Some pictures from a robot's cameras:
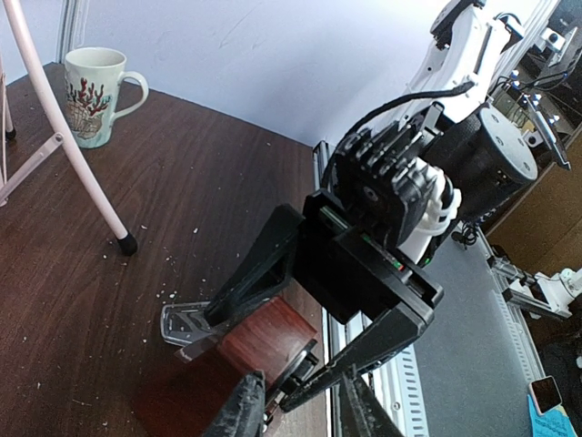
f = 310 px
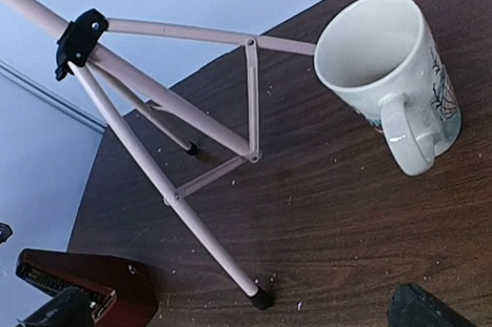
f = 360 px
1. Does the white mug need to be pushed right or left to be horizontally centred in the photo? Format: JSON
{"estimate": "left"}
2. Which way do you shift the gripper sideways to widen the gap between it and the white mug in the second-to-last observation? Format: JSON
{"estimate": "right"}
